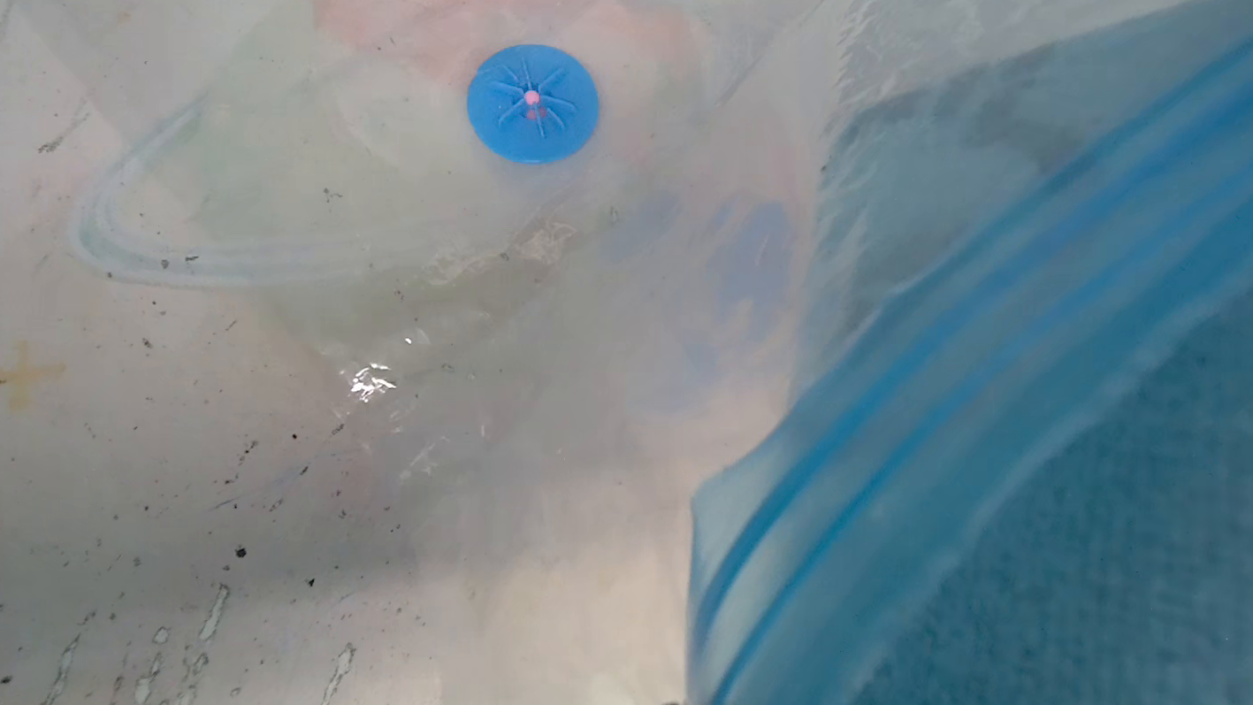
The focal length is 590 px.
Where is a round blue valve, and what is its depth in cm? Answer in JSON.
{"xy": [530, 88], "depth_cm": 25.6}
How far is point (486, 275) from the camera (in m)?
0.234
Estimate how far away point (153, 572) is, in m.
0.197
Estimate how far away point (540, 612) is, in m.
0.209
